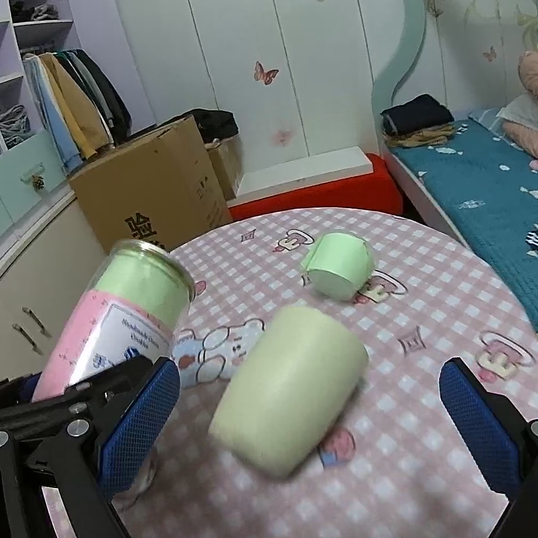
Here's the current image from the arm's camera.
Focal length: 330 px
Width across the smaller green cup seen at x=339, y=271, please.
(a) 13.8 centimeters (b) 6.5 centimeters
(b) 6.5 centimeters
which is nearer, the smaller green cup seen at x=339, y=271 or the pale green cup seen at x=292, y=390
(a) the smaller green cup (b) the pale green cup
(b) the pale green cup
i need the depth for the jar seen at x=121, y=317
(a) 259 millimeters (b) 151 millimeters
(b) 151 millimeters
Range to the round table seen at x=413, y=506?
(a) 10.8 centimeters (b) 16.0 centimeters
(b) 16.0 centimeters
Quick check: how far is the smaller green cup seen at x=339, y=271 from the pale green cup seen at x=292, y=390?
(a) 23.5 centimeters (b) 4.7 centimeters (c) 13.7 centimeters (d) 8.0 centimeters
(c) 13.7 centimeters
